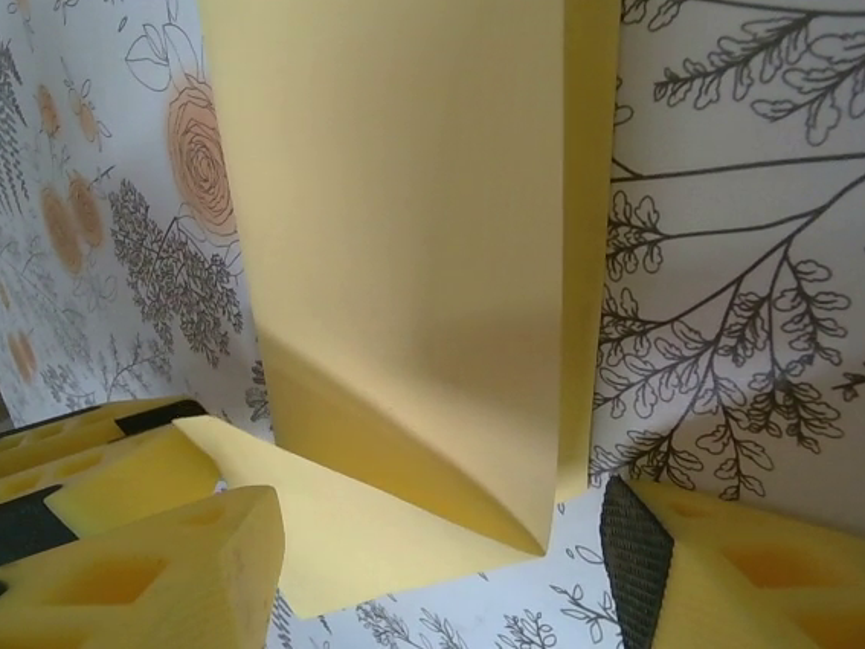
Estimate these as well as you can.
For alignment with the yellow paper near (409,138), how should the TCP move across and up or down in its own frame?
0.006 metres left; 0.053 metres up
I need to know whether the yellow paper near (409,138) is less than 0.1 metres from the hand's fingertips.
yes
